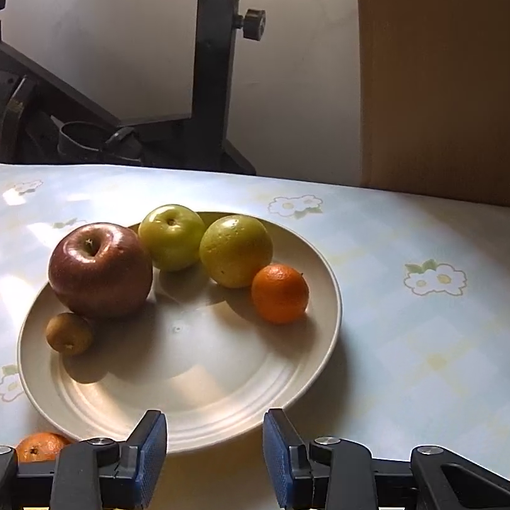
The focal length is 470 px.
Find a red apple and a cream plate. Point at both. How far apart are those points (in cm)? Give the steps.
Red apple: at (101, 266), depth ≈ 27.3 cm
Cream plate: at (199, 357), depth ≈ 28.0 cm
Difference across the image ≈ 7.9 cm
Depth difference = 28.0 − 27.3 = 0.7 cm
Straight-line distance = √(difference across the image² + depth difference²) = √(7.9² + 0.7²) = 7.9 cm
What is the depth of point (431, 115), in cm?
35.4
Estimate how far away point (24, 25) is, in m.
1.017
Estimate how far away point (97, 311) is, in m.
0.287
